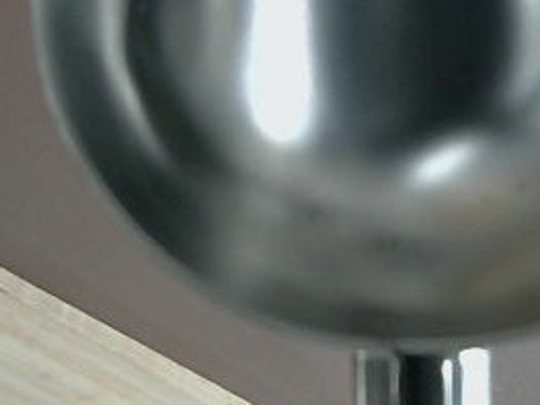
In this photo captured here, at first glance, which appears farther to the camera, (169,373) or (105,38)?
(169,373)

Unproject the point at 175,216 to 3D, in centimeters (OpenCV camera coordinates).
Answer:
(-1.2, 0.2, 11.8)

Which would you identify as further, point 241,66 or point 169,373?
point 169,373

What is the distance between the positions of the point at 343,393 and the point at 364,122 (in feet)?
1.012

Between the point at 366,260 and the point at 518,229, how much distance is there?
0.068 feet

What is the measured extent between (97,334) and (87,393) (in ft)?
0.077

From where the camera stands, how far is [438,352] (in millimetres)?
99

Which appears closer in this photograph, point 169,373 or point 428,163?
point 428,163

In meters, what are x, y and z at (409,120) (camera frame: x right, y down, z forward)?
(0.018, -0.010, 0.120)

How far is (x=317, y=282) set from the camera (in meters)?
0.117

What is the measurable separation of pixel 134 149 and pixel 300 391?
0.305 meters

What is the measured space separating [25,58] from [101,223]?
6.9cm

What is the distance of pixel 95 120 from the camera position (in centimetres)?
12.2

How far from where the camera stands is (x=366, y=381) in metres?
0.102

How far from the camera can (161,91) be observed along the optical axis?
0.121m

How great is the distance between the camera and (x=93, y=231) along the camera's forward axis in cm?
37.5

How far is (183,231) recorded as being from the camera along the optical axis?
0.388 ft

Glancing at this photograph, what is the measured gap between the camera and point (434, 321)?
0.115 meters

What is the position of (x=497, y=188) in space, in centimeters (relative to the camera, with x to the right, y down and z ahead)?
(2.9, -0.2, 11.8)

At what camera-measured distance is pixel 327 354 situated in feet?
1.329

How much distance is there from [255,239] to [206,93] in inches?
0.77
